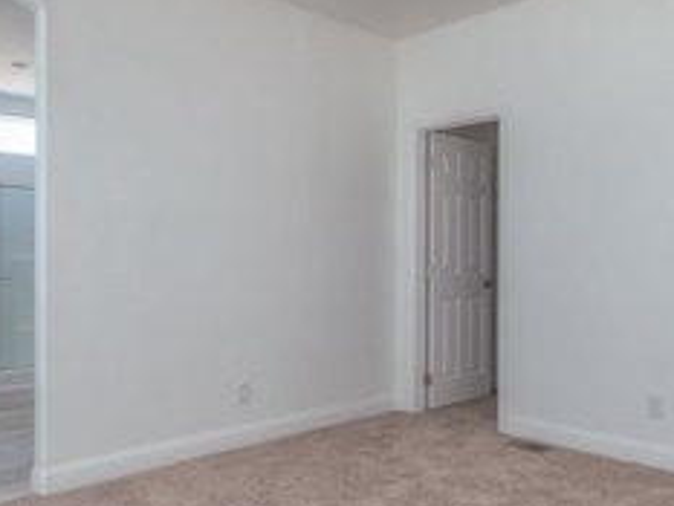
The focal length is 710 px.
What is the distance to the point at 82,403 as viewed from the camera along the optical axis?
3803 millimetres

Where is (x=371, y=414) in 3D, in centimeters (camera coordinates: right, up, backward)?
(29, -119, -519)

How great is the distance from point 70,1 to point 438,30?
2.49 metres

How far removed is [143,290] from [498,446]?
229 centimetres

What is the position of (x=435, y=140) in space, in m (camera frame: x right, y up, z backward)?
(0.79, 0.86, -5.41)

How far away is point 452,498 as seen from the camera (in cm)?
339

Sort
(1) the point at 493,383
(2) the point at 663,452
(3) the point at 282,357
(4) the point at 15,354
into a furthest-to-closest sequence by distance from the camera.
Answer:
(4) the point at 15,354 > (1) the point at 493,383 > (3) the point at 282,357 > (2) the point at 663,452

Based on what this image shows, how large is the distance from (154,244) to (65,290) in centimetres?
56

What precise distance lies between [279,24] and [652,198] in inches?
102

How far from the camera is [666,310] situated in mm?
3739

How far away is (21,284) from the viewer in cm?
729

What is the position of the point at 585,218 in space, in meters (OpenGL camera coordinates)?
(1.52, 0.21, -4.14)

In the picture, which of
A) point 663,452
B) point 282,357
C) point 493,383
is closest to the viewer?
point 663,452

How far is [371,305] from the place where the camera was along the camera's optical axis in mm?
5267

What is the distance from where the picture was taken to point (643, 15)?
386cm

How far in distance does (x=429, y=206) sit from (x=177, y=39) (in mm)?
2174

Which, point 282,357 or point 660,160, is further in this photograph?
point 282,357

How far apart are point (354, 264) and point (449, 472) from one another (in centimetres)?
182

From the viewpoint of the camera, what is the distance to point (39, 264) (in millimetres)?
3742

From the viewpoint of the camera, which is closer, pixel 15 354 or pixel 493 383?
pixel 493 383

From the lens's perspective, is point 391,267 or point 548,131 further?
point 391,267

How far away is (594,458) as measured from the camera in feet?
13.0

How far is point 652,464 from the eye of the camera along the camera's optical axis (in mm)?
3773
